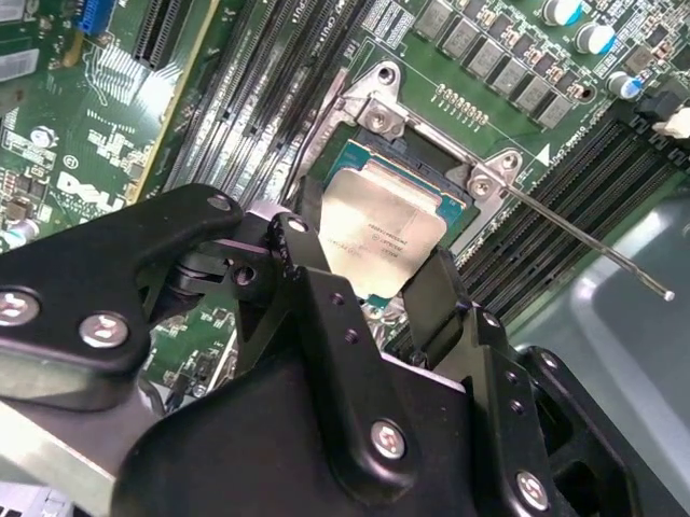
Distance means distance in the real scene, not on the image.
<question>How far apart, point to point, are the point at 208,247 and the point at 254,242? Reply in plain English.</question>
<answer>Around 1.3 centimeters.</answer>
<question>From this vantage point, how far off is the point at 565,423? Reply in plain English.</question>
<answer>Roughly 9.9 centimeters.</answer>
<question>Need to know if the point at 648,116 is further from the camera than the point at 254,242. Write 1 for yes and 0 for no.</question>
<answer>1</answer>
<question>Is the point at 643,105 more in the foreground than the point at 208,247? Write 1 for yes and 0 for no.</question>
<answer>0</answer>
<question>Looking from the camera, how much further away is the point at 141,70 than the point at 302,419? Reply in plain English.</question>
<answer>That's about 7.7 centimeters.</answer>
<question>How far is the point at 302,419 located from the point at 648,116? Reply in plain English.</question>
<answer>It's about 14.6 centimeters.</answer>
